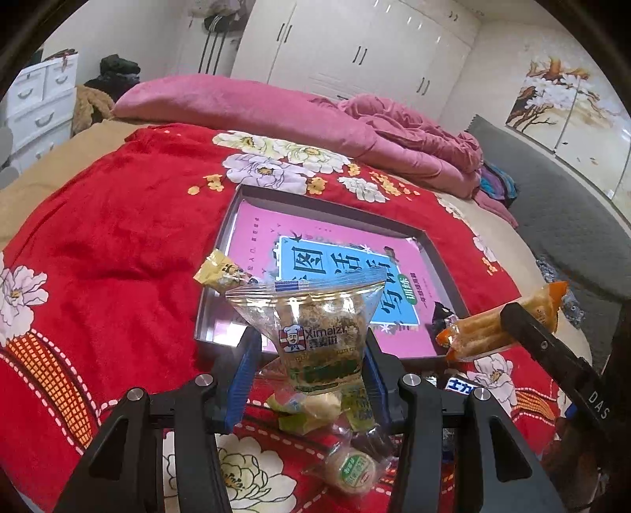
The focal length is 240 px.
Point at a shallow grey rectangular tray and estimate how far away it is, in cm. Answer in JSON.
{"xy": [418, 233], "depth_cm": 37.6}
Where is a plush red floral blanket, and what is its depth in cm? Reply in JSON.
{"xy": [111, 237], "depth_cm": 20.0}
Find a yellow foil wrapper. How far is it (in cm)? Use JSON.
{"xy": [221, 272], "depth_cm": 18.3}
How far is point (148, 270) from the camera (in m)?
0.202
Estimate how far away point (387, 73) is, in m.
1.859
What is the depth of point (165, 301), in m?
0.187
